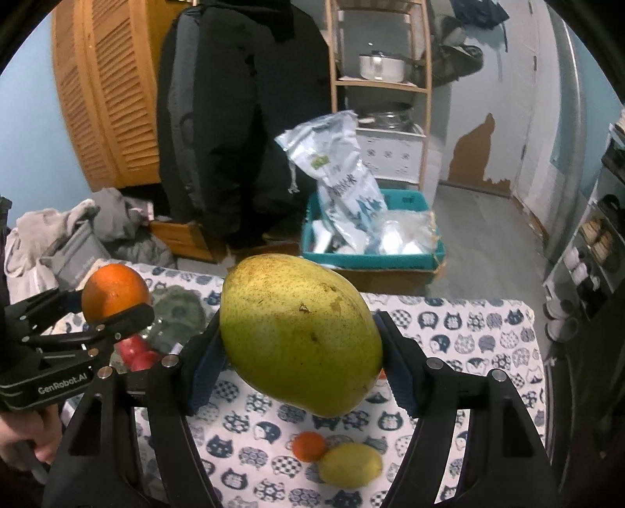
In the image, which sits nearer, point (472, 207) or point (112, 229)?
point (112, 229)

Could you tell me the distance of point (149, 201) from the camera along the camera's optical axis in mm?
984

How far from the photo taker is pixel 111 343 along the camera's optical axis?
107mm

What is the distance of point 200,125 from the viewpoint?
0.50 meters

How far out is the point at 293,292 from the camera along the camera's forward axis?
0.289 ft

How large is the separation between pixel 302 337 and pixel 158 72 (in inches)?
32.72

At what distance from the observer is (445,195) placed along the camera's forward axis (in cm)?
135.0

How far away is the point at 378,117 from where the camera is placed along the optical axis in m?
0.69

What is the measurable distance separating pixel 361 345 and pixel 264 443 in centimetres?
30.8

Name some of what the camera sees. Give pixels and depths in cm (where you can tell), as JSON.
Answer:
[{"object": "orange", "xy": [115, 293], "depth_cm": 13.1}, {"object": "yellow lemon", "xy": [352, 465]}, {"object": "big green mango", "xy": [301, 336], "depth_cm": 8.0}]

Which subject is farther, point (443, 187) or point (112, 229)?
point (443, 187)

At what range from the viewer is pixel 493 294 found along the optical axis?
0.80m

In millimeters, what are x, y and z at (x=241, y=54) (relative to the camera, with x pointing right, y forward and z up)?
(-150, 430, 490)

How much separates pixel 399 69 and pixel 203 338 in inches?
32.44

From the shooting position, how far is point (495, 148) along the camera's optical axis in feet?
3.68

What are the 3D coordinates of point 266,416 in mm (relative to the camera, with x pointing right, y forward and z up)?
(-53, 295, -241)

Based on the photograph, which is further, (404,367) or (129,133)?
(129,133)

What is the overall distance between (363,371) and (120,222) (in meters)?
1.03
